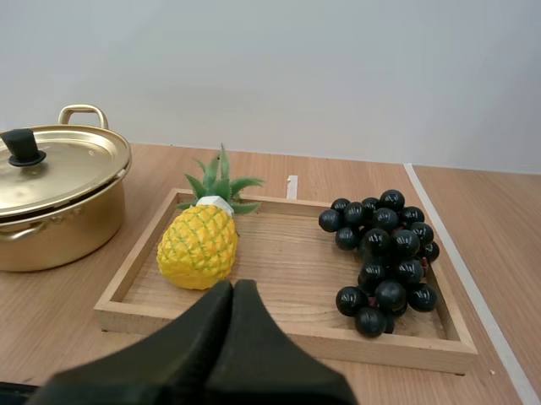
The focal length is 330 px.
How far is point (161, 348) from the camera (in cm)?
6.4
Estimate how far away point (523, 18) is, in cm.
36.1
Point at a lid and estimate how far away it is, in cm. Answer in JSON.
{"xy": [53, 164], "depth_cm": 28.6}
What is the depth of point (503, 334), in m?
0.250
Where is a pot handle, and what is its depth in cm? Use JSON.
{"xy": [68, 110], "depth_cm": 36.1}
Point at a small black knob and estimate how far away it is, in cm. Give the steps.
Pixel: (19, 141)
Opposite edges: (18, 129), (30, 166)
Span in pixels = sqrt((30 - 18)^2 + (166 - 129)^2) = 39 px
Actual span ≈ 3.1 cm
Depth = focal length * actual span / span in pixels = 330 * 3.1 / 39 = 26.2 cm
